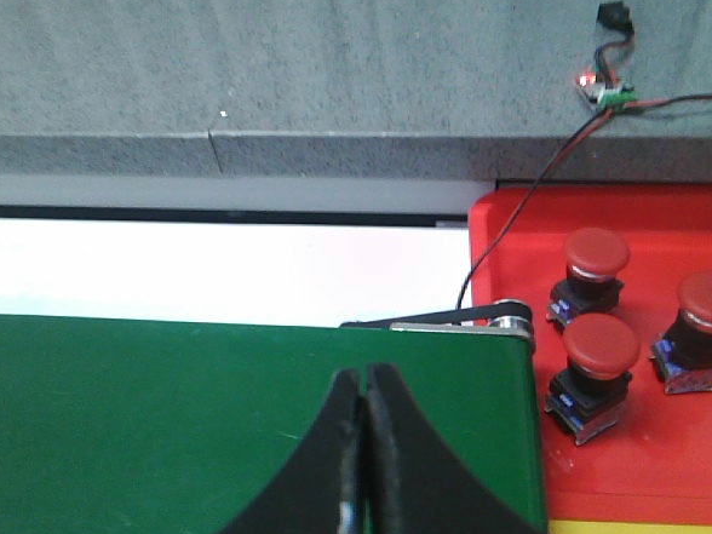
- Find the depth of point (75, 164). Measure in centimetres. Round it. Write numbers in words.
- Forty-nine centimetres.
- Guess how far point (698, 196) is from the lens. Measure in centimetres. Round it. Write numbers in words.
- Forty-four centimetres.
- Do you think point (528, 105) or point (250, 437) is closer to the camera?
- Point (250, 437).
